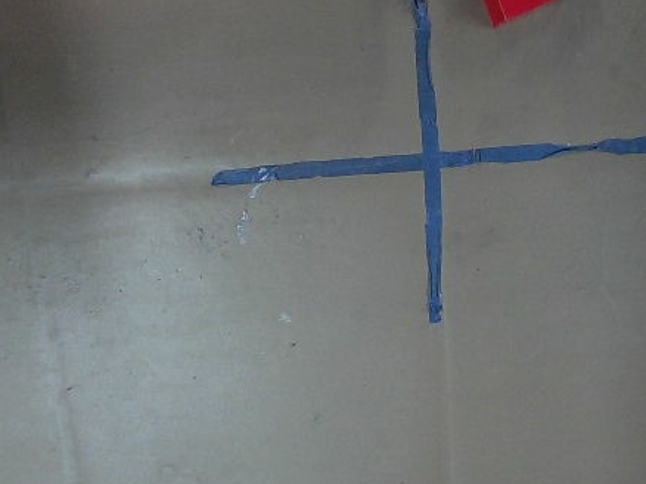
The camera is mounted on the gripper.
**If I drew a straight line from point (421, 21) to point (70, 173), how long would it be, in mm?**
~229 millimetres

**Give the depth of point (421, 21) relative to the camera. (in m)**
~0.406 metres

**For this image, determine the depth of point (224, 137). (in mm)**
~421 millimetres

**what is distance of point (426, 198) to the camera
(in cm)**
~42.2 centimetres

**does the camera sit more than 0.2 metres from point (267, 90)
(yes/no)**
yes

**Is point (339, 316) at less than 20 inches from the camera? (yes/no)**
yes

